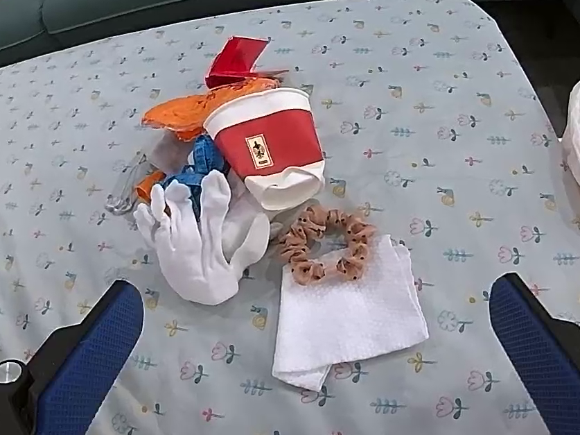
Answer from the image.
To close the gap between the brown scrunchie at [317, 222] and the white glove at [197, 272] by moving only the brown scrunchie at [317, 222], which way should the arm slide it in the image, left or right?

Left.

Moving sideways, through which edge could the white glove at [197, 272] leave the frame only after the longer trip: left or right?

Right.

